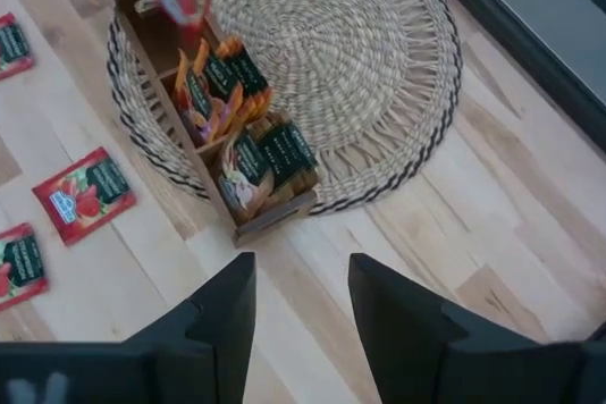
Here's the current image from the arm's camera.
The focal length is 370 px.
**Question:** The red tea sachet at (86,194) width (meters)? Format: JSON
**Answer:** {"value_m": 0.074}

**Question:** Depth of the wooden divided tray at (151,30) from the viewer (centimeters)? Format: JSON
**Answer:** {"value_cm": 35.6}

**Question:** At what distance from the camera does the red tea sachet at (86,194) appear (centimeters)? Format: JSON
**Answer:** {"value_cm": 34.2}

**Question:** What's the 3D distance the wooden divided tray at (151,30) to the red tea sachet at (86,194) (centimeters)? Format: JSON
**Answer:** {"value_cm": 17.1}

